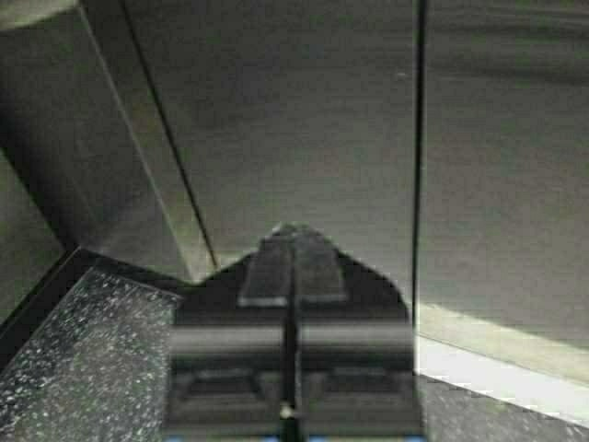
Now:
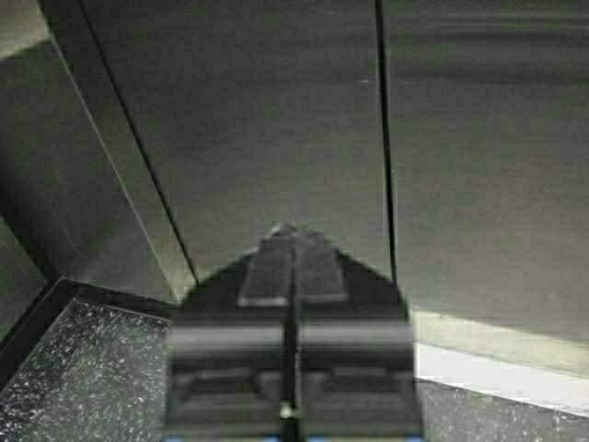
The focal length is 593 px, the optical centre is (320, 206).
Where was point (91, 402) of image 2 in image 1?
[101, 375]
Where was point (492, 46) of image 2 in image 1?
[539, 42]
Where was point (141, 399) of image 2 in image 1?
[150, 375]
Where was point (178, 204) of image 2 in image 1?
[198, 183]
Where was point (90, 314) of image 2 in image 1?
[106, 285]
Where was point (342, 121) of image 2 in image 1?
[373, 110]
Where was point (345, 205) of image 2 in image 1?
[369, 197]
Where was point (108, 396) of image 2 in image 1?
[118, 369]
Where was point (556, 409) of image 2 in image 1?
[569, 420]
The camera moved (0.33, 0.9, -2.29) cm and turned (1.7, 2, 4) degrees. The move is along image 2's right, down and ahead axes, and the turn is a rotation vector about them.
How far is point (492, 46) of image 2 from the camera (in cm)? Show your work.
In image 1: (539, 42)
Lens distortion: small
Without the rotation = (539, 42) rotated by (-1.7, -2, -4) degrees = (503, 49)
Shift in x = 503 - 492 = 11 px
Pixels from centre = 503 - 320 = 183 px
Depth = (focal length × move right - pixels from centre × move ahead) / shift = (593 × 0.33 - 183 × (-2.29)) / 11 = (195.69 - (-419.07)) / 11 = 614.76 / 11 = 55.9 cm
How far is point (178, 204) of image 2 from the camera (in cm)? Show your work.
In image 1: (198, 183)
Lens distortion: small
Without the rotation = (198, 183) rotated by (-1.7, -2, -4) degrees = (176, 210)
Shift in y = 210 - 204 = 6 px, too small to triangulate
Estimated depth ≈ 95.1 cm
